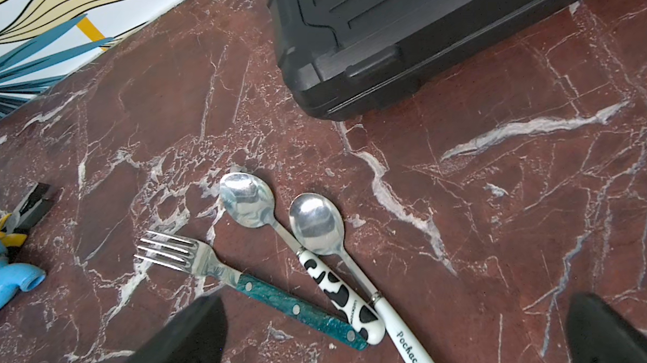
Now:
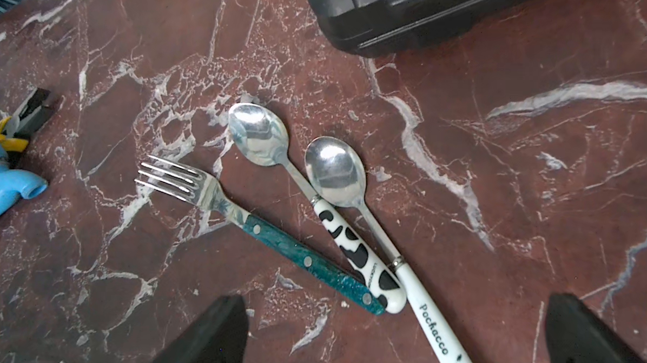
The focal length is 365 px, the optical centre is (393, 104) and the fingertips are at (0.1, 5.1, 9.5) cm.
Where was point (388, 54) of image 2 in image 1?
[355, 116]
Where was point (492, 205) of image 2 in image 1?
[452, 235]
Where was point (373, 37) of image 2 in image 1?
[338, 104]
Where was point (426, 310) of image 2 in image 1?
[402, 337]
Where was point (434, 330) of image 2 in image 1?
[410, 353]
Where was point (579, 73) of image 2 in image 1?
[509, 114]
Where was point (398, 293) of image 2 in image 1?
[376, 324]
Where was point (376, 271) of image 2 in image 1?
[357, 307]
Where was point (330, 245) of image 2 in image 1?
[316, 291]
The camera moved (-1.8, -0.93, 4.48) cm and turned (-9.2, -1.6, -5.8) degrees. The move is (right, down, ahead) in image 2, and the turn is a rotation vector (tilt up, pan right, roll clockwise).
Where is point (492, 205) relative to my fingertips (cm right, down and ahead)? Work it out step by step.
Same point in image 1: (452, 235)
Lens distortion: small
Corrected for the turn = (452, 235) rotated by (9.2, 1.6, 5.8) degrees = (450, 178)
Parallax in x = 450 - 492 = -42 px
Pixels from centre = 450 - 393 = 57 px
Depth = (focal length * move right - pixels from centre * move ahead) / parallax = (365 * (-1.8) - 57 * 4.48) / (-42) = (-657 - 255.36) / (-42) = -912.36 / (-42) = 21.7 cm
Right of the camera: about 5.9 cm
Down from the camera: about 5.6 cm
From the fingertips = (right, down, depth) - fingertips = (5.9, 5.6, 21.7) - (0.1, 5.1, 9.5) = (5.8, 0.5, 12.2) cm
Between the fingers? no
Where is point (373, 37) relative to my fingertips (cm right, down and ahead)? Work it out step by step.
Same point in image 1: (338, 104)
Lens distortion: small
Corrected for the turn = (338, 104) rotated by (9.2, 1.6, 5.8) degrees = (351, 40)
Parallax in x = 351 - 373 = -22 px
Pixels from centre = 351 - 393 = -42 px
Depth = (focal length * move right - pixels from centre * move ahead) / parallax = (365 * (-1.8) - (-42) * 4.48) / (-22) = (-657 - (-188.16)) / (-22) = -468.84 / (-22) = 21.3 cm
Right of the camera: about -1.1 cm
Down from the camera: about -3.6 cm
From the fingertips = (right, down, depth) - fingertips = (-1.1, -3.6, 21.3) - (0.1, 5.1, 9.5) = (-1.2, -8.7, 11.8) cm
Between the fingers? no
